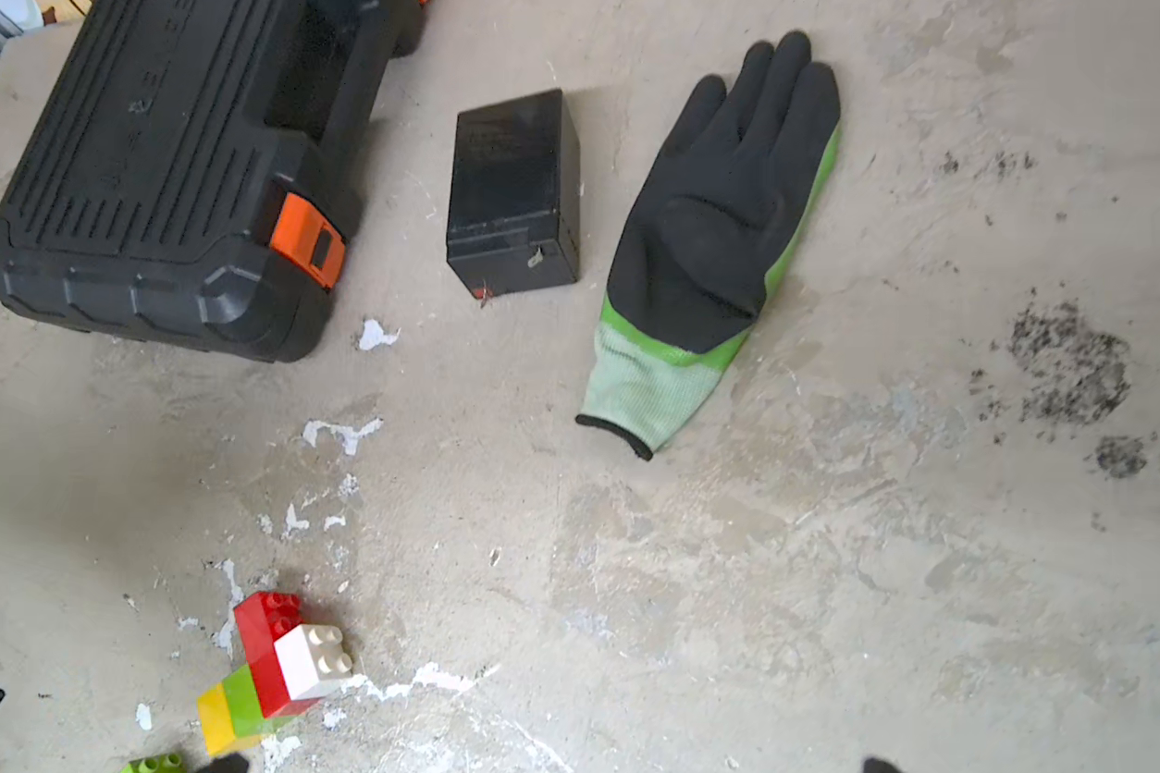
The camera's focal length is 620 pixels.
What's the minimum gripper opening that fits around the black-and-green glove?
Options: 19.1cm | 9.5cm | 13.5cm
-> 9.5cm
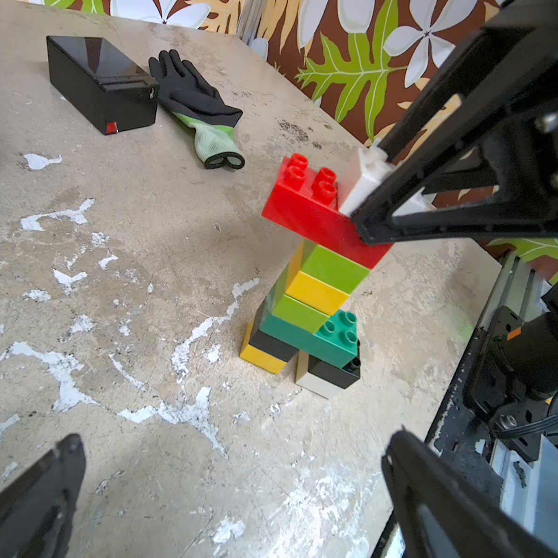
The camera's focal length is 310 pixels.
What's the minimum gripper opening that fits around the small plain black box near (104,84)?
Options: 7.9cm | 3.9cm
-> 7.9cm
